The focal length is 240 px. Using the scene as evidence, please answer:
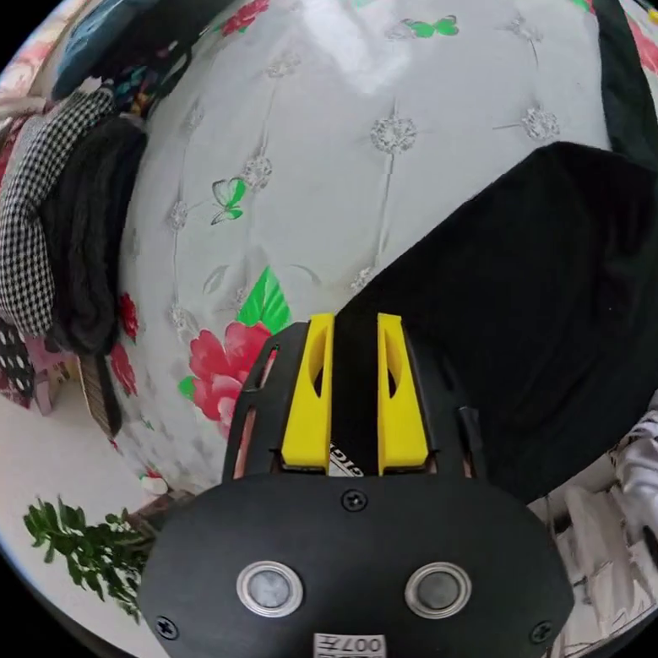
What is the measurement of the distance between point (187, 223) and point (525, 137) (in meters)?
0.36

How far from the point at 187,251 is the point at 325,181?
7.51 inches

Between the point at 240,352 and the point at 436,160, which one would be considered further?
the point at 240,352

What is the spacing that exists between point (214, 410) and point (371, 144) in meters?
0.39

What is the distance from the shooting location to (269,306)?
0.780 feet

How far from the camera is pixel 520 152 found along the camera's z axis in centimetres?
11.6

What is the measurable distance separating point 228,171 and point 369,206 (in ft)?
0.53

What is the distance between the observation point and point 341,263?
0.20 metres

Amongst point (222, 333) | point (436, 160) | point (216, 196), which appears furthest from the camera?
point (222, 333)

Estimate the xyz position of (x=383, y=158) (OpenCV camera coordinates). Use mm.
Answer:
(41, -140, 160)

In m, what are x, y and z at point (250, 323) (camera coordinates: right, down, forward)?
(-0.086, -0.006, 0.253)

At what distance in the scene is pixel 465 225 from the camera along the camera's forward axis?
6.16 inches

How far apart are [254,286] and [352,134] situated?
0.17 m

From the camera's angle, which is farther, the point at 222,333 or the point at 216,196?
the point at 222,333

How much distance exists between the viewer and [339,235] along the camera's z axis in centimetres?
19.3

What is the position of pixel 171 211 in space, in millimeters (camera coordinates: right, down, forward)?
(-213, -148, 253)

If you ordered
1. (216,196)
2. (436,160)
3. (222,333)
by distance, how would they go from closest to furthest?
(436,160)
(216,196)
(222,333)

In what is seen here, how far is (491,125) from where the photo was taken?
0.12 m

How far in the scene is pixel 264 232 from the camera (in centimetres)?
21.6

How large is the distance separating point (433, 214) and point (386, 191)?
0.04 meters

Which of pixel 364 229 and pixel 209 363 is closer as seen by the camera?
pixel 364 229

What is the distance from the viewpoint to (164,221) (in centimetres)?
26.2

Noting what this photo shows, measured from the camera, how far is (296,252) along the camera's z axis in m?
0.21
